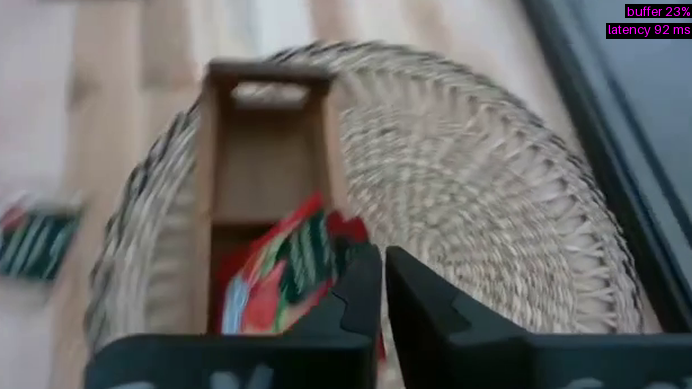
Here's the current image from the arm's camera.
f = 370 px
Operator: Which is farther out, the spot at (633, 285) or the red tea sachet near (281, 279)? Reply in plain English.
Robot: The spot at (633, 285) is the farther one.
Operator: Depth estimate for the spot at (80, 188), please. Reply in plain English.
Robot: The spot at (80, 188) sits about 22.0 cm away.
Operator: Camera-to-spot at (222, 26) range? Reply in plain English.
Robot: About 28.6 cm from the camera.
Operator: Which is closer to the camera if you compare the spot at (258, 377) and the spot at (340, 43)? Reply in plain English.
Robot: The spot at (258, 377) is closer.
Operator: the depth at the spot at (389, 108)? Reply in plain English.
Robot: Maybe 28.8 cm.
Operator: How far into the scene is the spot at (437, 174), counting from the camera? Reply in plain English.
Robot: I'd say 27.4 cm.
